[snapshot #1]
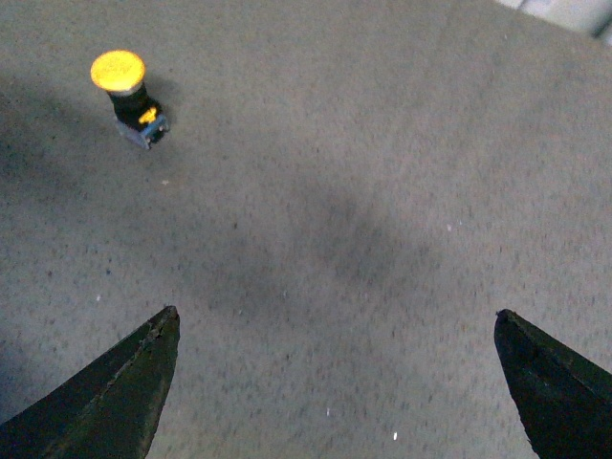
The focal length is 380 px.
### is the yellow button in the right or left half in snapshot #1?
left

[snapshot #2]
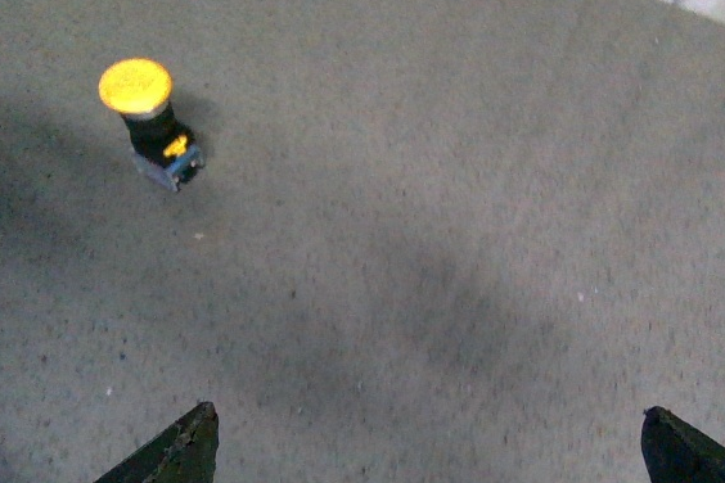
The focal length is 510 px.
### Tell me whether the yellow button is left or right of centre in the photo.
left

